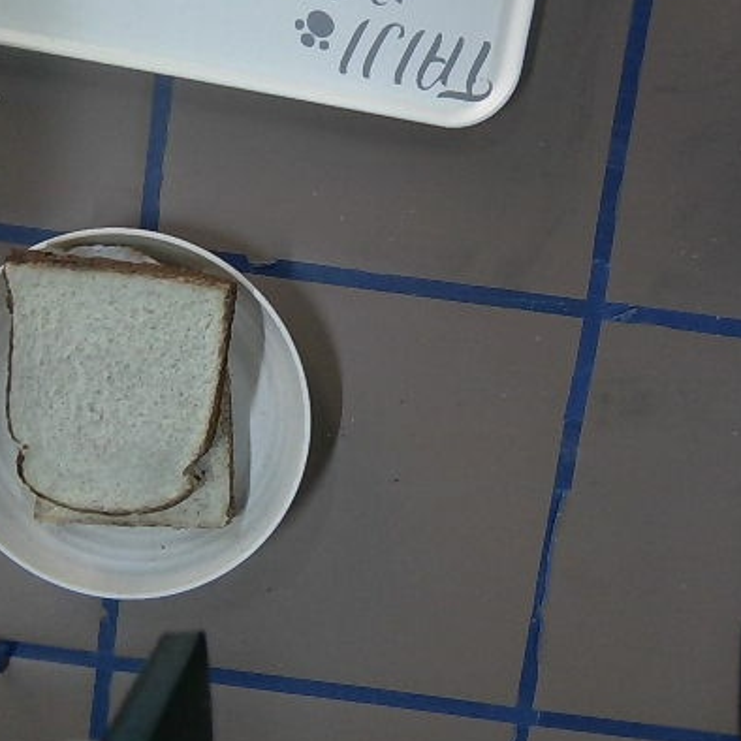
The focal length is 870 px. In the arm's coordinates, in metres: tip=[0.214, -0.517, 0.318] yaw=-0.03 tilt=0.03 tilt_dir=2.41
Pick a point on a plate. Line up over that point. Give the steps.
Plate: at (96, 561)
Spot straight below the gripper: (441, 392)
Gap right in the picture ≈ -0.194 m
Gap up in the picture ≈ -0.092 m
Picture right, in the arm's axes = (cos(yaw), sin(yaw)) = (cos(-0.03), sin(-0.03)) = (1.000, -0.030)
Picture up, in the arm's axes = (-sin(yaw), cos(yaw)) = (0.030, 1.000)
Move = gap right × picture right + gap up × picture up = -0.194 × (1.000, -0.030) + (-0.092) × (0.030, 1.000) = (-0.197, -0.086) m
Goal = tip + move = (0.214, -0.517) + (-0.197, -0.086) = (0.017, -0.603) m
Distance to move = √((-0.197)² + (-0.086)²) = 0.215 m
Lined up before moving (within 0.02 m)? 0.215 ≥ 0.02, so no
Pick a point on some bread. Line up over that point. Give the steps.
Bread: at (119, 345)
Spot straight below the gripper: (441, 392)
Gap right in the picture ≈ -0.163 m
Gap up in the picture ≈ 0.033 m
Picture right, in the arm's axes = (cos(yaw), sin(yaw)) = (cos(-0.03), sin(-0.03)) = (1.000, -0.030)
Picture up, in the arm's axes = (-sin(yaw), cos(yaw)) = (0.030, 1.000)
Move = gap right × picture right + gap up × picture up = -0.163 × (1.000, -0.030) + 0.033 × (0.030, 1.000) = (-0.162, 0.038) m
Goal = tip + move = (0.214, -0.517) + (-0.162, 0.038) = (0.052, -0.479) m
Distance to move = √((-0.162)² + 0.038²) = 0.166 m
Lined up before moving (within 0.02 m)? 0.166 ≥ 0.02, so no
